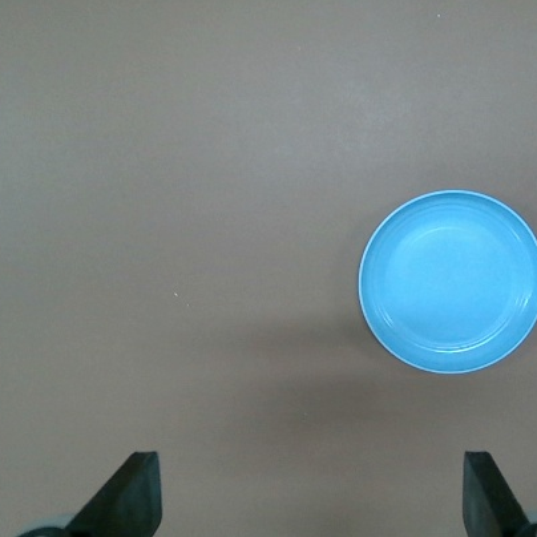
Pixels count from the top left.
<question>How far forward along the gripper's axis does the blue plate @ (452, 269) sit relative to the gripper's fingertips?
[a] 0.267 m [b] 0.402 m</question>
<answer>b</answer>
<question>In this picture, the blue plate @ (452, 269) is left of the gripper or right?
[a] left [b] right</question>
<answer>b</answer>
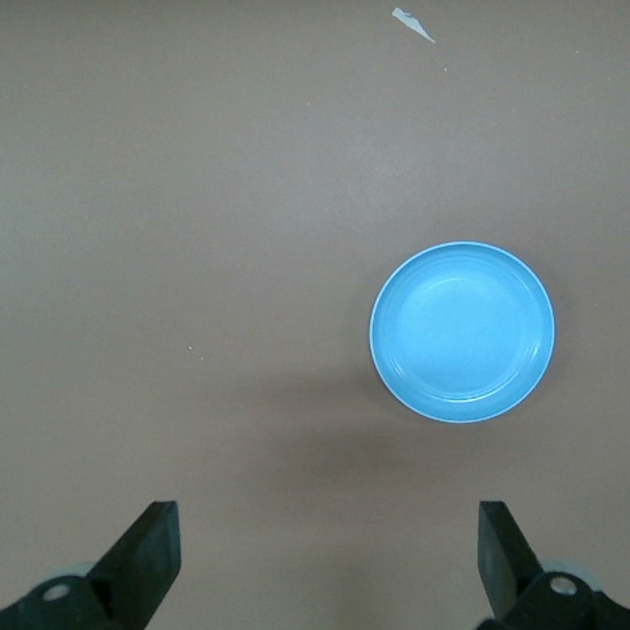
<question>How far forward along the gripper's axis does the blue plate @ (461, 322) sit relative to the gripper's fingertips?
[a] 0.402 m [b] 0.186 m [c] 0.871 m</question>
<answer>a</answer>
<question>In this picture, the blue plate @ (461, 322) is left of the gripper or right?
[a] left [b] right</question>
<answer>b</answer>
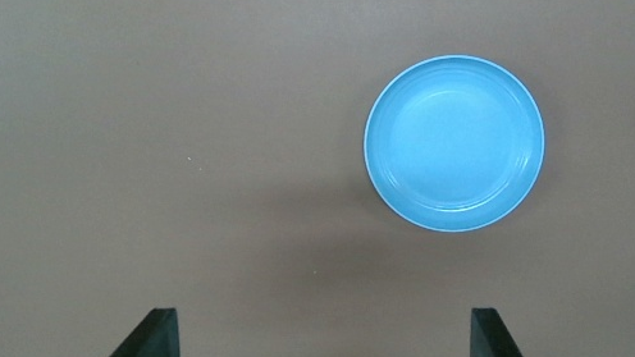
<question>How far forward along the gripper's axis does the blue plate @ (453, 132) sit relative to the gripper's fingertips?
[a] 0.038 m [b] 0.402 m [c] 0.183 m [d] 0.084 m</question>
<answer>b</answer>
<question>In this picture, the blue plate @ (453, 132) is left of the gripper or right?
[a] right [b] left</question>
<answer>a</answer>
